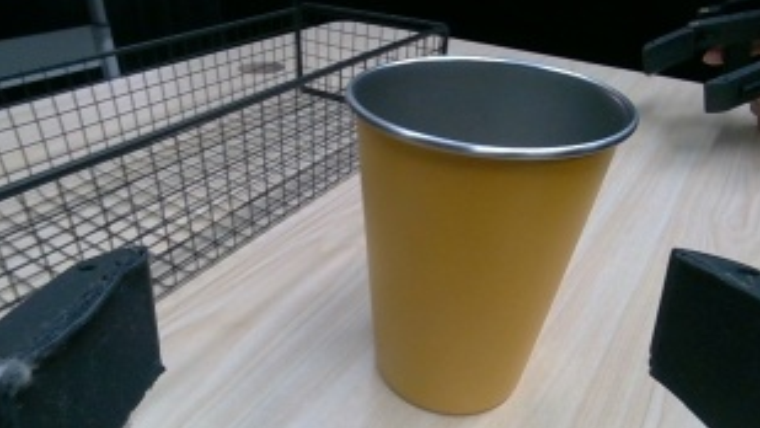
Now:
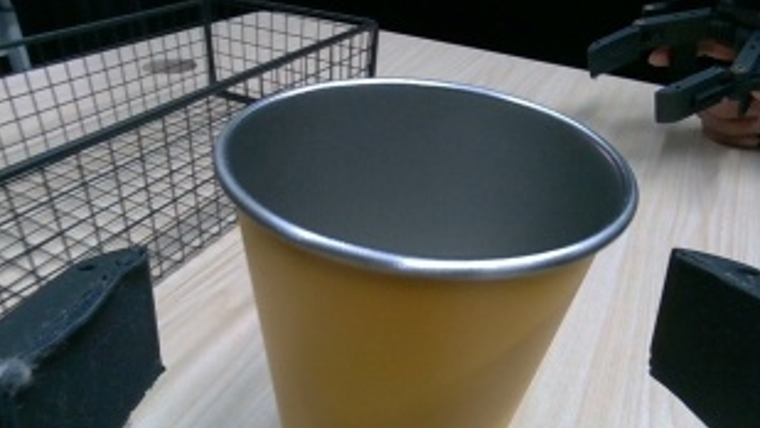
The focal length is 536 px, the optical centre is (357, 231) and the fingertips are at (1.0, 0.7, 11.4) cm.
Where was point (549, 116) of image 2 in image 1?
[582, 80]
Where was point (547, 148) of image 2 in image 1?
[579, 103]
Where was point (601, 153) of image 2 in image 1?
[615, 100]
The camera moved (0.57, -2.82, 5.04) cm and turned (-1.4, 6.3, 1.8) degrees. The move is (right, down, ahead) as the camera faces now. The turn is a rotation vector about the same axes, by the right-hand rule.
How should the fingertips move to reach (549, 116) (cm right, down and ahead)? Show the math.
In image 1: (582, 80)
Lens distortion: small
Without the rotation = (582, 80) rotated by (1.4, -6.3, -1.8) degrees = (512, 66)
Parallax in y = 66 - 116 = -50 px
Pixels from centre = 66 - 231 = -165 px
Depth = (focal length · move down - pixels from centre · move ahead) / parallax = (536 · (-2.82) - (-165) · 5.04) / (-50) = (-1511.52 - (-831.6)) / (-50) = -679.92 / (-50) = 13.6 cm
Right of the camera = (x - centre x) · depth / focal length = (549 - 357) · 13.6 / 536 = 4.9 cm
Down from the camera = (y - centre y) · depth / focal length = (116 - 231) · 13.6 / 536 = -2.9 cm
From the fingertips = (right, down, depth) - fingertips = (4.9, -2.9, 13.6) - (1.0, 0.7, 11.4) = (3.9, -3.6, 2.2) cm
Between the fingers? no
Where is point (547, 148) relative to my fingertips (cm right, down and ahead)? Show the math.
In image 1: (579, 103)
Lens distortion: small
Without the rotation = (579, 103) rotated by (1.4, -6.3, -1.8) degrees = (510, 88)
Parallax in y = 88 - 148 = -60 px
Pixels from centre = 88 - 231 = -143 px
Depth = (focal length · move down - pixels from centre · move ahead) / parallax = (536 · (-2.82) - (-143) · 5.04) / (-60) = (-1511.52 - (-720.72)) / (-60) = -790.8 / (-60) = 13.2 cm
Right of the camera = (x - centre x) · depth / focal length = (547 - 357) · 13.2 / 536 = 4.7 cm
Down from the camera = (y - centre y) · depth / focal length = (148 - 231) · 13.2 / 536 = -2.0 cm
From the fingertips = (right, down, depth) - fingertips = (4.7, -2.0, 13.2) - (1.0, 0.7, 11.4) = (3.7, -2.7, 1.8) cm
Between the fingers? no
